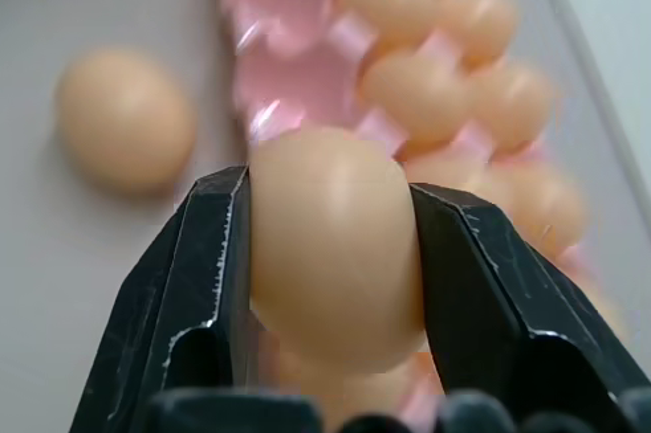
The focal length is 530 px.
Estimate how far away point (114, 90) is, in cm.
16.3
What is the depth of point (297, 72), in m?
0.21
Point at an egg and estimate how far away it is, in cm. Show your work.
Position in the image: (125, 115)
Endpoints: (69, 66), (178, 175)
Span in the image = √((178 - 69)² + (175 - 66)²) = 154 px
Actual span ≈ 4.9 cm
Distance from the camera = focal length × actual span / span in the image = 530 × 4.9 / 154 = 16.9 cm
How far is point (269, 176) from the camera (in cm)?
9.6
